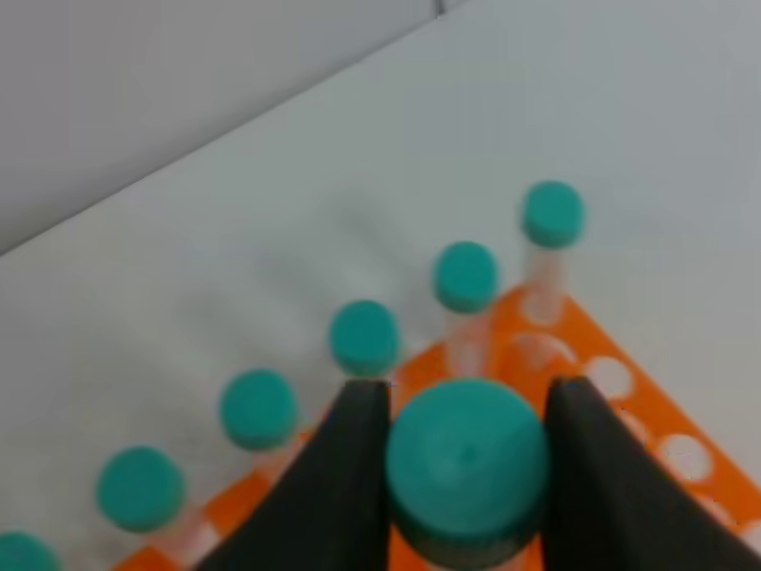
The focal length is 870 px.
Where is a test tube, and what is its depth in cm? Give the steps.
Location: (463, 458)
Edges: (386, 474), (548, 474)
Size in the image = 548 - 386 = 162 px
Physical size ≈ 1.9 cm
Depth = focal length × physical size / size in the image = 870 × 1.9 / 162 = 10.2 cm
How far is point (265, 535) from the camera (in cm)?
7.7
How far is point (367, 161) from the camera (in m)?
0.435
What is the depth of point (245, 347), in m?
0.378
